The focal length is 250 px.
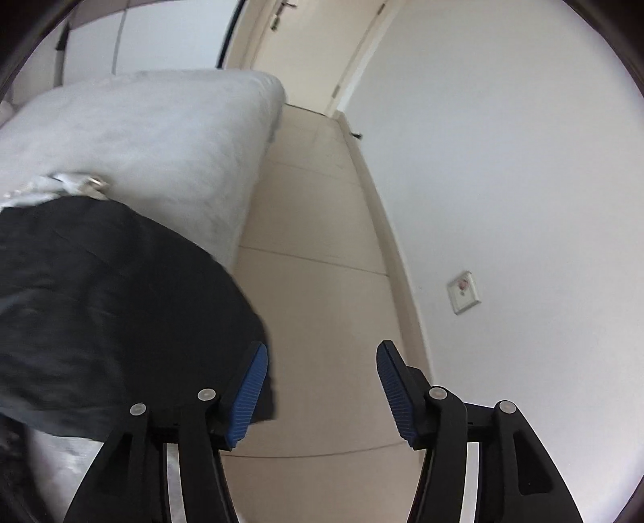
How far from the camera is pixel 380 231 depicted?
1.10m

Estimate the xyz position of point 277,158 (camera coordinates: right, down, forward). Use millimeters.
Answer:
(-240, -665, 1210)

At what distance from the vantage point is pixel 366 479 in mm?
504

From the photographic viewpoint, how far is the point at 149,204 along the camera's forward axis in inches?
9.08

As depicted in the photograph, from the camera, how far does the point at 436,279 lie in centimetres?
79.4

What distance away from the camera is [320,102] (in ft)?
5.98

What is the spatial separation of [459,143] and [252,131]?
76.1cm

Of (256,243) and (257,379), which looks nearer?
(257,379)

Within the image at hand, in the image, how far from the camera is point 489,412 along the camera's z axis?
62 millimetres

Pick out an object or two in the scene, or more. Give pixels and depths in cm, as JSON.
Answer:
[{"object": "floor", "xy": [322, 281], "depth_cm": 83.9}]

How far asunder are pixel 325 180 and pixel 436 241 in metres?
0.69

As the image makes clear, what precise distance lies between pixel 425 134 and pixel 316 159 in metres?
0.66

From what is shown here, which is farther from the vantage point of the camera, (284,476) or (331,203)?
(331,203)

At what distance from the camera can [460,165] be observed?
726 millimetres

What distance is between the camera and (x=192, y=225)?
25.4cm

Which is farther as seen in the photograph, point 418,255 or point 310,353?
point 418,255

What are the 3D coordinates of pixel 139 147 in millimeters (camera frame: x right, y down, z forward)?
(-311, -228, 288)

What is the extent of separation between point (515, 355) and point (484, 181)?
1.762 ft
